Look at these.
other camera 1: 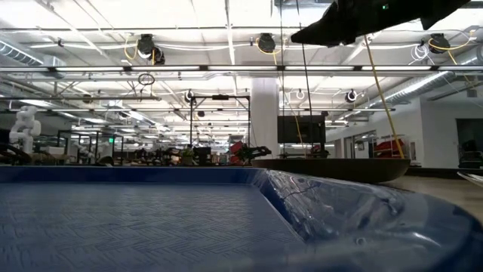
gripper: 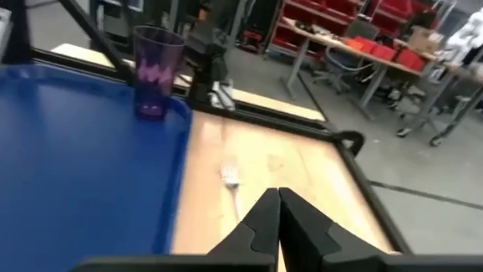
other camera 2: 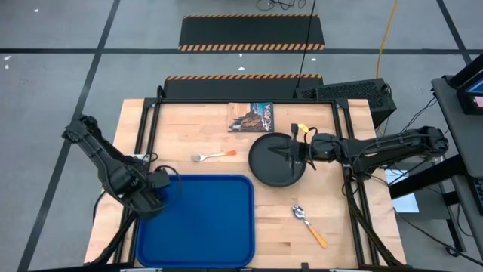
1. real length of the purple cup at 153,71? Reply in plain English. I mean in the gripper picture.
Estimated 6.5 inches.
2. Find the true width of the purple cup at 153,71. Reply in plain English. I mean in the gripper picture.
The purple cup at 153,71: about 2.9 inches.
